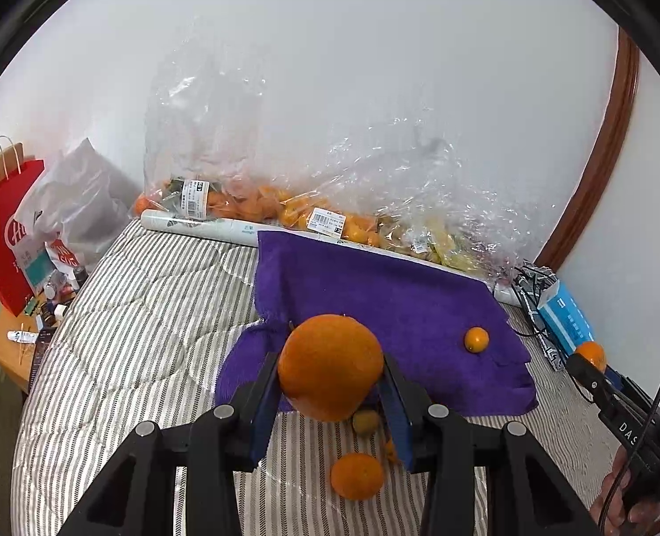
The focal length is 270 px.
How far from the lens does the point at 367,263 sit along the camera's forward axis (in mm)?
367

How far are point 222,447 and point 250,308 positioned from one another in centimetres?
24.0

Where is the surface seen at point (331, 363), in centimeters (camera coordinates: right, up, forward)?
(0.1, -3.4, 9.4)

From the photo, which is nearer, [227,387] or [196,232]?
[227,387]

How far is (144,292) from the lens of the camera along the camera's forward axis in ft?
0.867

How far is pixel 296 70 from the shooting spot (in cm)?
35.4

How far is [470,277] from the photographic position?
410mm

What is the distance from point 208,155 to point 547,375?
0.617 metres

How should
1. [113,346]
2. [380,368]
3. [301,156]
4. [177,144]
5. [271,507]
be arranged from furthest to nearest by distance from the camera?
[301,156]
[177,144]
[113,346]
[271,507]
[380,368]

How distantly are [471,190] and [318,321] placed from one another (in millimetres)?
440

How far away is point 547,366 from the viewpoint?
1.100 feet

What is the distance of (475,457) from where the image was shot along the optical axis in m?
0.058

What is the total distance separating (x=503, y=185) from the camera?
0.493 metres

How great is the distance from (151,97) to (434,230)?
441 millimetres

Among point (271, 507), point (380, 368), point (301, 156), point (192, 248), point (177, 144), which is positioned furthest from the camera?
point (301, 156)

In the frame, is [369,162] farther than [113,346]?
Yes

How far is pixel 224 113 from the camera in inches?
10.53

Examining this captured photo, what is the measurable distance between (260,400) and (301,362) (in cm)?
2.1

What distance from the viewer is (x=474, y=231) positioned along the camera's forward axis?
1.428 feet

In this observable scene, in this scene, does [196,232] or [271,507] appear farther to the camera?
[196,232]

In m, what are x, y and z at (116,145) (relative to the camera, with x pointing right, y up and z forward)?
(-0.420, 0.255, 0.374)

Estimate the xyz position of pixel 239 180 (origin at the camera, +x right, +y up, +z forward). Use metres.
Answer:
(-0.140, 0.138, 0.393)

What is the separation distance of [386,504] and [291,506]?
7.9cm
